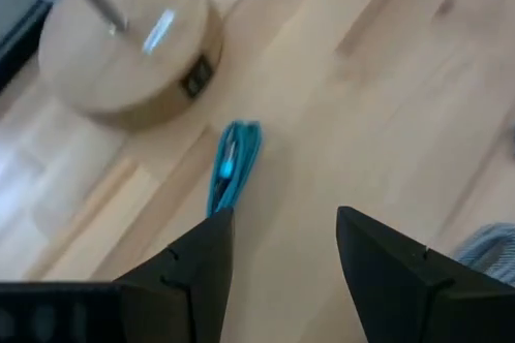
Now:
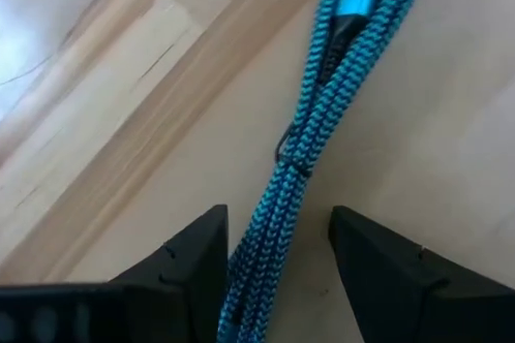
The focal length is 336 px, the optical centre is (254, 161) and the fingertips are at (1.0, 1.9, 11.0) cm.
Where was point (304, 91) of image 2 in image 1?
[207, 213]
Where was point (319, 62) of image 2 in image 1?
[212, 199]
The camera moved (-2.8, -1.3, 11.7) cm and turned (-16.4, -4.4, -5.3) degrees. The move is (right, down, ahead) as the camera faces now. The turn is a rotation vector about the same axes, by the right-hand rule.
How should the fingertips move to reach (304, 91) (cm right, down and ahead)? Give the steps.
Same point in image 1: (207, 213)
Lens distortion: small
With the camera's turn undone = (207, 213) rotated by (16.4, 4.4, 5.3) degrees = (233, 113)
Shift in x = 233 - 304 = -71 px
Pixels from centre = 233 - 254 = -21 px
Depth = (focal length * move right - pixels from centre * move ahead) / shift = (336 * (-2.8) - (-21) * 11.7) / (-71) = (-940.8 - (-245.7)) / (-71) = -695.1 / (-71) = 9.8 cm
Right of the camera = (x - centre x) * depth / focal length = (304 - 254) * 9.8 / 336 = 1.5 cm
Down from the camera = (y - centre y) * depth / focal length = (91 - 161) * 9.8 / 336 = -2.0 cm
From the fingertips = (right, down, depth) - fingertips = (1.5, -2.0, 9.8) - (1.0, 1.9, 11.0) = (0.5, -3.9, -1.2) cm
Between the fingers? no
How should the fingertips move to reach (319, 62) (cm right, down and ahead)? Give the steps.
Same point in image 1: (212, 199)
Lens distortion: small
With the camera's turn undone = (212, 199) rotated by (16.4, 4.4, 5.3) degrees = (239, 99)
Shift in x = 239 - 319 = -80 px
Pixels from centre = 239 - 254 = -15 px
Depth = (focal length * move right - pixels from centre * move ahead) / shift = (336 * (-2.8) - (-15) * 11.7) / (-80) = (-940.8 - (-175.5)) / (-80) = -765.3 / (-80) = 9.6 cm
Right of the camera = (x - centre x) * depth / focal length = (319 - 254) * 9.6 / 336 = 1.9 cm
Down from the camera = (y - centre y) * depth / focal length = (62 - 161) * 9.6 / 336 = -2.8 cm
From the fingertips = (right, down, depth) - fingertips = (1.9, -2.8, 9.6) - (1.0, 1.9, 11.0) = (0.9, -4.7, -1.4) cm
Between the fingers? no
